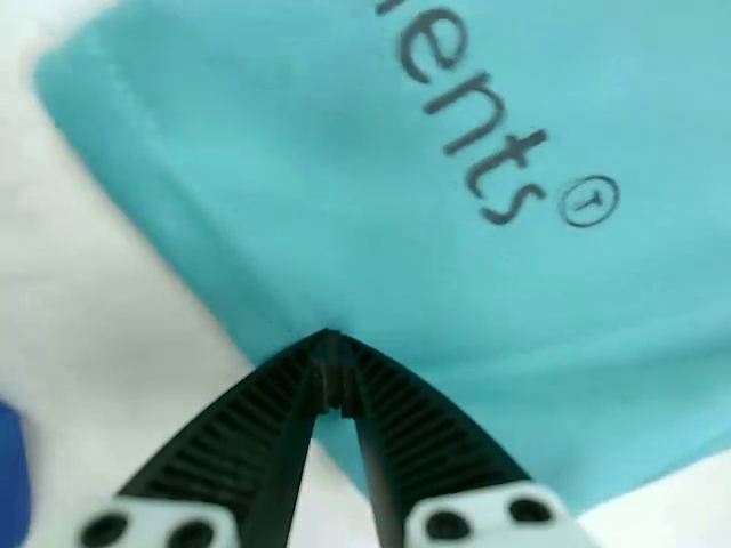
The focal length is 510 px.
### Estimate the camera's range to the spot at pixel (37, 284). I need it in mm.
123 mm

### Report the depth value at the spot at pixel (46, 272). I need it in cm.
12.2 cm

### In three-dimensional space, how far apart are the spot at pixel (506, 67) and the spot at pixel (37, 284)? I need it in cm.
11.7 cm

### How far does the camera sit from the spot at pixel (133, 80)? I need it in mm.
105 mm

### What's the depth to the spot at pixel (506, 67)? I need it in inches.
4.2 in

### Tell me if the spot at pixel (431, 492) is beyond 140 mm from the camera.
No

